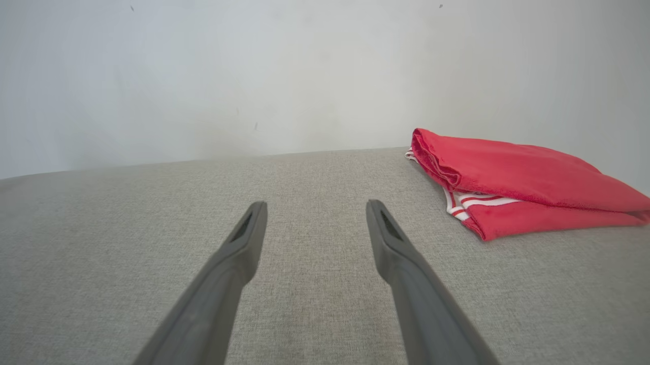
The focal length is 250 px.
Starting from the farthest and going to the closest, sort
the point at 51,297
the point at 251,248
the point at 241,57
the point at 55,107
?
1. the point at 55,107
2. the point at 241,57
3. the point at 51,297
4. the point at 251,248

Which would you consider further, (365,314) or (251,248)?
(365,314)

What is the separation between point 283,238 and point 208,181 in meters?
0.162

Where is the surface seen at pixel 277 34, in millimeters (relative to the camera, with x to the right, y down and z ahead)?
(-88, -279, 467)

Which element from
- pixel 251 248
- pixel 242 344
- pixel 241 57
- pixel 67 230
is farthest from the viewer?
pixel 241 57

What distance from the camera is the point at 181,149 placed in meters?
0.580

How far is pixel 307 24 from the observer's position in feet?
1.507

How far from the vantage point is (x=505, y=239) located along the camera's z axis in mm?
208

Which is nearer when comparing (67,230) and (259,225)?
(259,225)

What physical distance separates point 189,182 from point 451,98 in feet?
1.707

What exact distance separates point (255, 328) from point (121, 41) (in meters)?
0.599

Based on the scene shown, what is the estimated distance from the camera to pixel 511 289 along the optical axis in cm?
16.9

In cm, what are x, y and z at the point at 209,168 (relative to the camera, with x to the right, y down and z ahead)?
(-16.9, -1.9, 36.8)

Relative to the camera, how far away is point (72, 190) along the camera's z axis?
0.329 meters

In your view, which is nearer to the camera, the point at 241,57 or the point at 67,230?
the point at 67,230

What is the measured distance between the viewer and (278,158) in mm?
389

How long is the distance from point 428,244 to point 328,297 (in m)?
0.095

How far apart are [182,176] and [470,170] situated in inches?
13.94

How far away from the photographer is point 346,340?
0.488 feet

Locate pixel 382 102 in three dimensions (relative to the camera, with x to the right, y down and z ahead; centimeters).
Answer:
(12.3, -16.8, 53.0)

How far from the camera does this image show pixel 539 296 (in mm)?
164

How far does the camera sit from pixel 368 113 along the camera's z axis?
54.2 centimetres

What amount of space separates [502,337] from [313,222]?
0.521 ft
